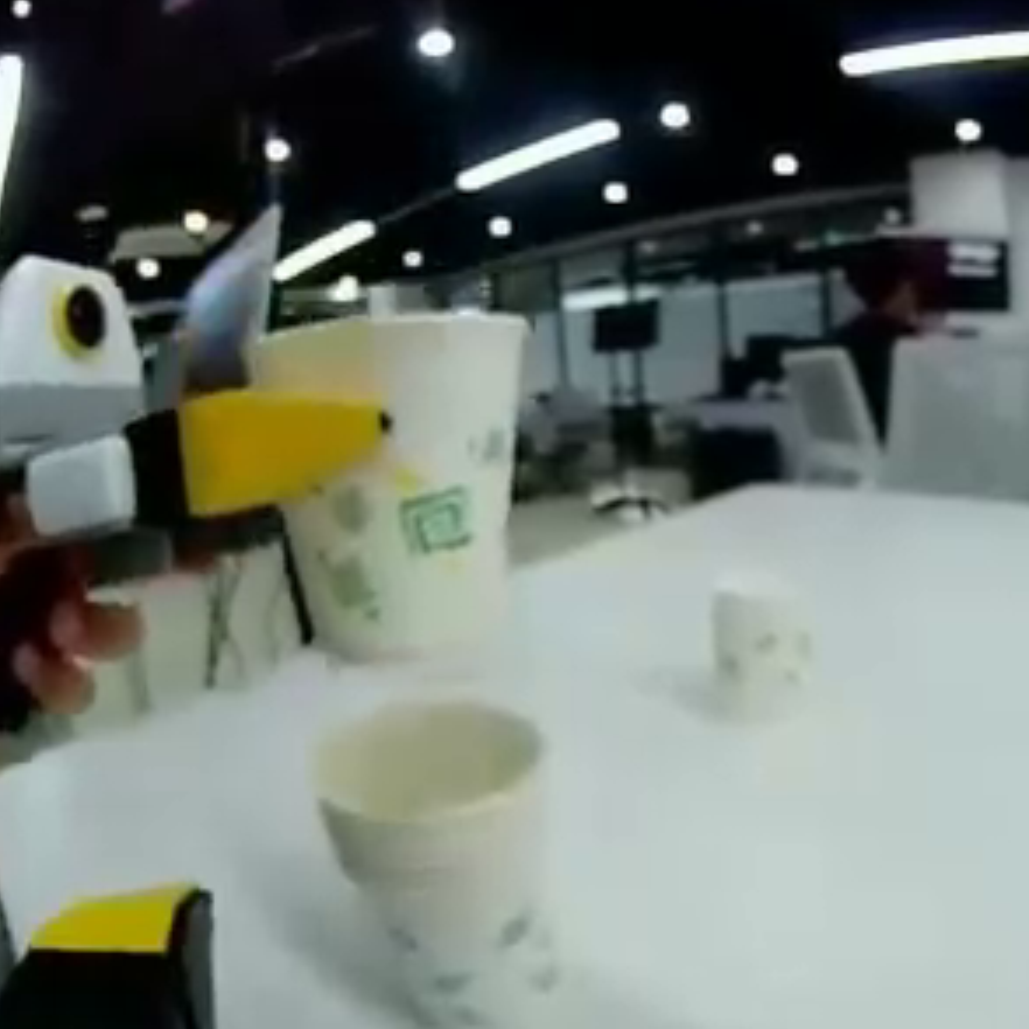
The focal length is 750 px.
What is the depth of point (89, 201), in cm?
346.0
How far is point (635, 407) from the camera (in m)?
5.614
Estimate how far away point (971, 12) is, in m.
2.585
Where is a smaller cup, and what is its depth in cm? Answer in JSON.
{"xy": [757, 617], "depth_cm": 42.3}
